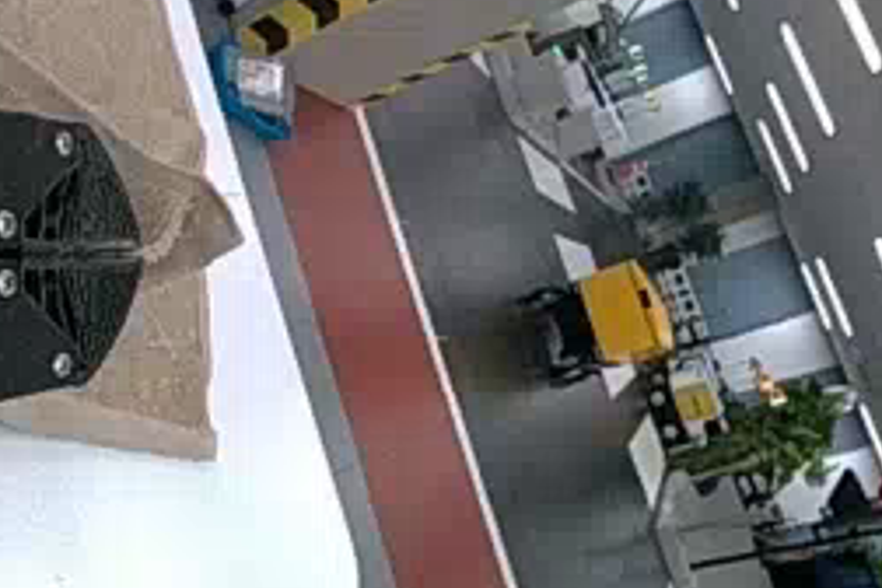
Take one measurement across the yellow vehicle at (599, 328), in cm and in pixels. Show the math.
Real size ≈ 51.5 cm
Edges: (585, 282), (612, 366)
Size in the image = √((612 − 585)² + (366 − 282)²) = 88 px
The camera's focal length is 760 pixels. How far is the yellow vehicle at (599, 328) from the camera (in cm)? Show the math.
Depth = focal length × real size ÷ size in the image = 760 × 51.5 ÷ 88 = 444.8 cm
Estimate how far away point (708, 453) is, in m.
7.707
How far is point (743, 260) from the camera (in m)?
13.785
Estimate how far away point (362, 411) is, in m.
2.301
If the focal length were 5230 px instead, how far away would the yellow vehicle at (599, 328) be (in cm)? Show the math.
Depth = focal length × real size ÷ size in the image = 5230 × 51.5 ÷ 88 = 3060.7 cm
